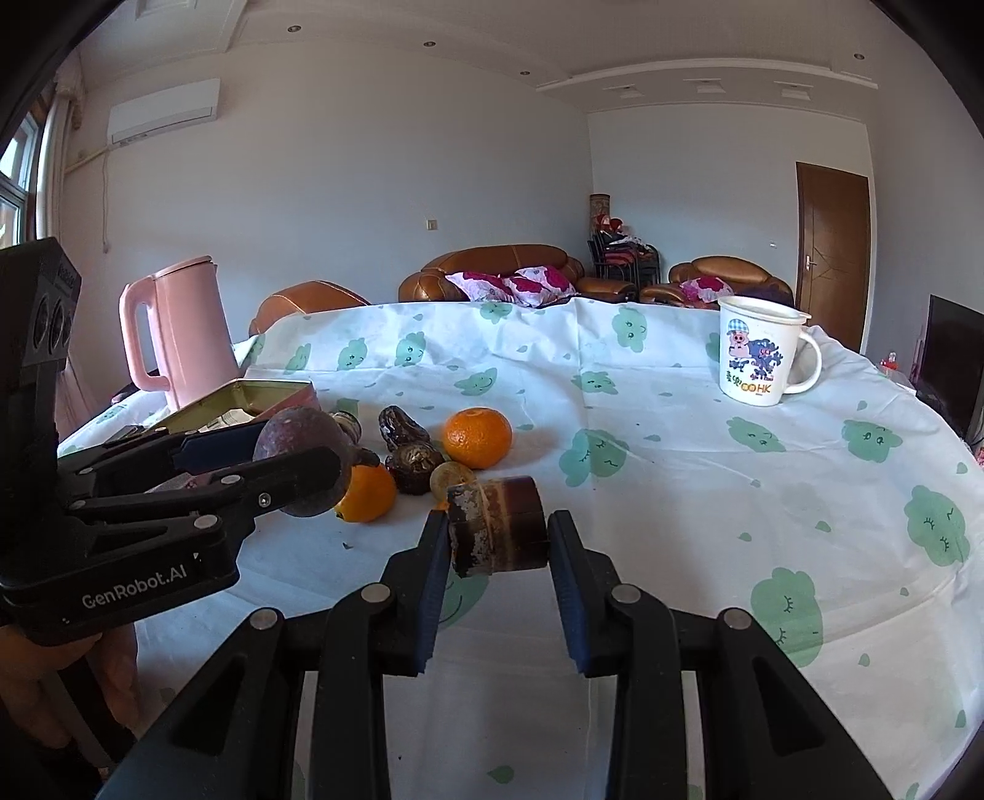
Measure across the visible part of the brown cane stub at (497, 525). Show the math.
Actual span ≈ 3.0 cm
Opposite edges: (491, 479), (503, 571)
Span in the image = √((503 − 491)² + (571 − 479)²) = 93 px
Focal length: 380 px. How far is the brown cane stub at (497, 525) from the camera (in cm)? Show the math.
Depth = focal length × actual span ÷ span in the image = 380 × 3.0 ÷ 93 = 12.3 cm
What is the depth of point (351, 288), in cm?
248.6
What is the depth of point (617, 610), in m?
0.070
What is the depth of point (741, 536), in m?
0.173
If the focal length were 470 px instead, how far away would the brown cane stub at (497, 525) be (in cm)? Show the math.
Depth = focal length × actual span ÷ span in the image = 470 × 3.0 ÷ 93 = 15.2 cm
